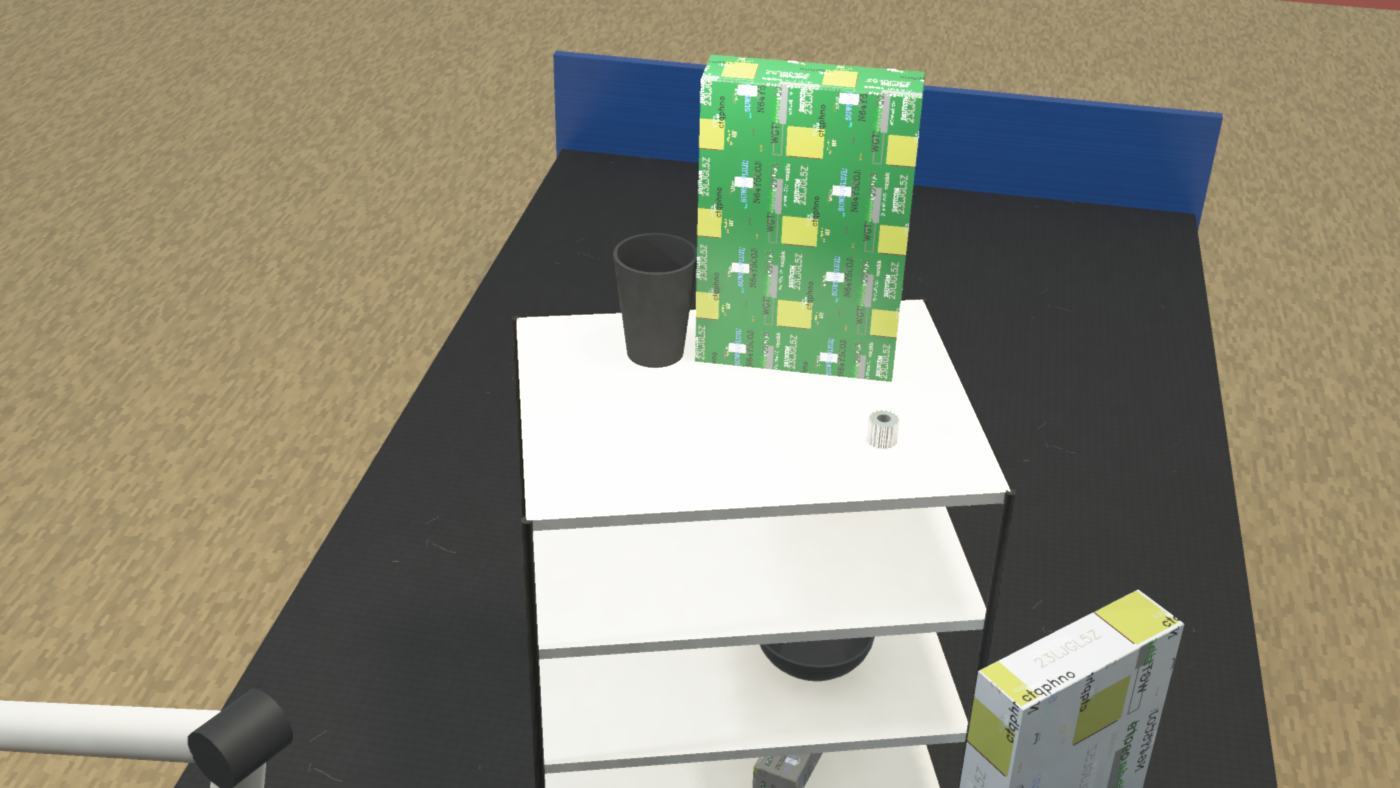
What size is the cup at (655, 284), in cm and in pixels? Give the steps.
Real size: about 12.3 cm
Edge pixels: (655, 233), (655, 367)
Size in the image = 367 - 233 = 134 px
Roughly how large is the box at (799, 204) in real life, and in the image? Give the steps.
Real size: about 28.6 cm
Edge pixels: (782, 370), (814, 63)
Size in the image = sqrt((814 - 782)^2 + (370 - 63)^2) = 309 px
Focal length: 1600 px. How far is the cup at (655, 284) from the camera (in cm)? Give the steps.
Distance = focal length * real size / size in the image = 1600 * 12.3 / 134 = 146.9 cm
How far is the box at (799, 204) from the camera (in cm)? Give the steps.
Distance = focal length * real size / size in the image = 1600 * 28.6 / 309 = 148.1 cm
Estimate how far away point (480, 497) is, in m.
2.014
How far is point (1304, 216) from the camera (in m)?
4.141
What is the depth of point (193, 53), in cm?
488.2
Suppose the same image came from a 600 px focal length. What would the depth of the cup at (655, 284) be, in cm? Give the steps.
Distance = focal length * real size / size in the image = 600 * 12.3 / 134 = 55.1 cm
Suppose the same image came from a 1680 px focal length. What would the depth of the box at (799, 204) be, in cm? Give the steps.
Distance = focal length * real size / size in the image = 1680 * 28.6 / 309 = 155.5 cm
